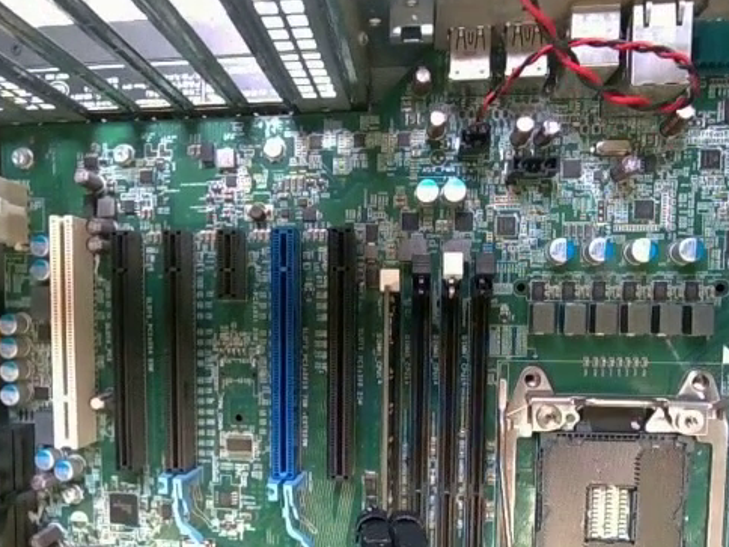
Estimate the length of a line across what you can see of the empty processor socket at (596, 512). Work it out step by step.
Actual size ≈ 4.9 cm
Opposite edges: (538, 509), (682, 518)
Size in the image = √((682 − 538)² + (518 − 509)²) = 144 px
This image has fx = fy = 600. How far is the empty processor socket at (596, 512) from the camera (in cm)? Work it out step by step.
Distance = focal length × actual size ÷ size in the image = 600 × 4.9 ÷ 144 = 20.4 cm
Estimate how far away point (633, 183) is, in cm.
20.3
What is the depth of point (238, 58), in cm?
17.4
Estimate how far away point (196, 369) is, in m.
0.227
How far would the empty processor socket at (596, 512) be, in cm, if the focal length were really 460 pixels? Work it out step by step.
Distance = focal length × actual size ÷ size in the image = 460 × 4.9 ÷ 144 = 15.7 cm
